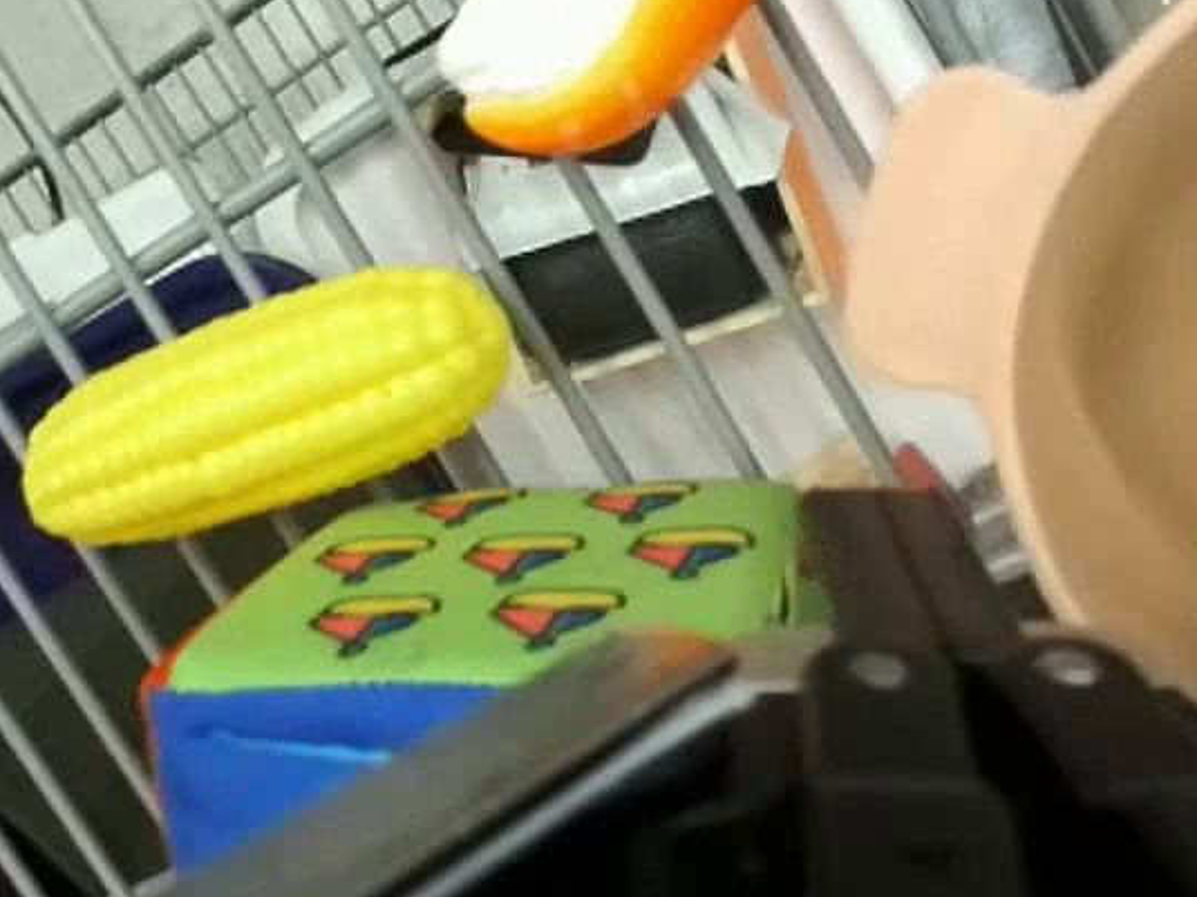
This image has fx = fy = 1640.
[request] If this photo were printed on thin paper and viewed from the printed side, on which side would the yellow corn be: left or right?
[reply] Left.
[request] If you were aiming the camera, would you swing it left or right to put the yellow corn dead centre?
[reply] Left.
